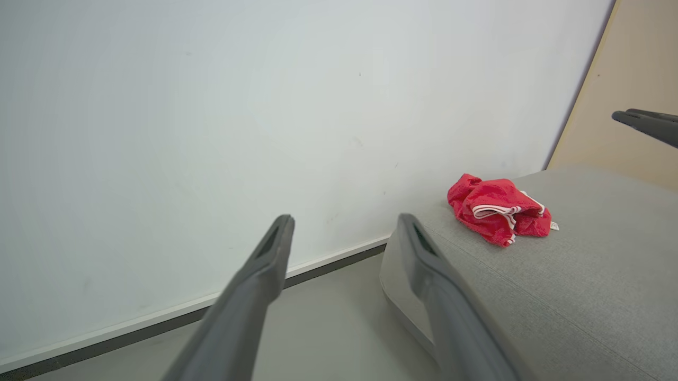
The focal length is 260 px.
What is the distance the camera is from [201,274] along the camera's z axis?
60.9 centimetres

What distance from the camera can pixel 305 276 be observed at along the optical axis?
800 millimetres

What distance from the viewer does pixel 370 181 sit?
2.547ft

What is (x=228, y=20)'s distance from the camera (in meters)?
0.43

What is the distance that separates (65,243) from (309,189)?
48.6cm

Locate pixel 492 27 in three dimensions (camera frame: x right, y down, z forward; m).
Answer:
(0.466, -0.536, 0.756)

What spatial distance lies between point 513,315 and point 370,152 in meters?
0.50

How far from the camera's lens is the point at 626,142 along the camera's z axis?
1062mm

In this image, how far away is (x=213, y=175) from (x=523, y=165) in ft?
4.74

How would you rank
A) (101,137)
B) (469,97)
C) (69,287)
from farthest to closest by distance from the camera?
(469,97) > (69,287) > (101,137)

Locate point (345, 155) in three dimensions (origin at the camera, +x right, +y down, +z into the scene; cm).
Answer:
(1.6, -12.5, 68.5)

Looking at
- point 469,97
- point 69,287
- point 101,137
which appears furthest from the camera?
point 469,97

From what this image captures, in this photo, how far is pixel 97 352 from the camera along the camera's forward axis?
539 millimetres

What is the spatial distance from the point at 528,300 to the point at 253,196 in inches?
22.07

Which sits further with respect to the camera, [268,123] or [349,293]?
[349,293]

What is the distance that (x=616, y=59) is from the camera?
1.02 metres

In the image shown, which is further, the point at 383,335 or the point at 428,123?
the point at 428,123

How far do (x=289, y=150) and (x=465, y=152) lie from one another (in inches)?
27.97

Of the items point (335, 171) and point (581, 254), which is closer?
point (581, 254)

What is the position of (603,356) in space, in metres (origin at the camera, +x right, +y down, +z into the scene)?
(0.353, 0.206, 0.320)

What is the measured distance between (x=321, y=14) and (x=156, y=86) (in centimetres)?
33.4

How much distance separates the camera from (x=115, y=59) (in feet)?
1.22

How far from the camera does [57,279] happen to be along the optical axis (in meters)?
0.45
